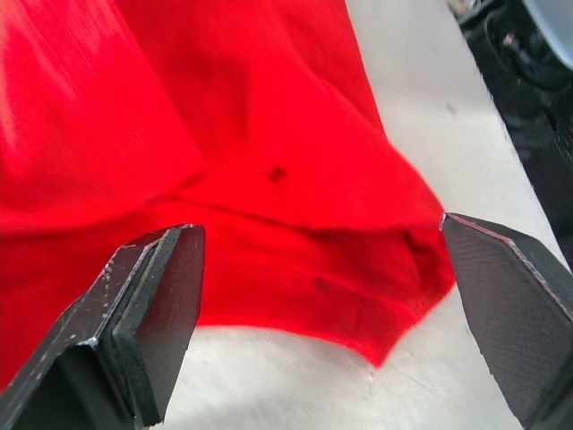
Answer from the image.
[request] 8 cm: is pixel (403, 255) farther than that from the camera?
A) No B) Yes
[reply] B)
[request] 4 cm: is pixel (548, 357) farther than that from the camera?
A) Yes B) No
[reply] A)
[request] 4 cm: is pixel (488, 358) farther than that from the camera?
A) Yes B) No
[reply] A)
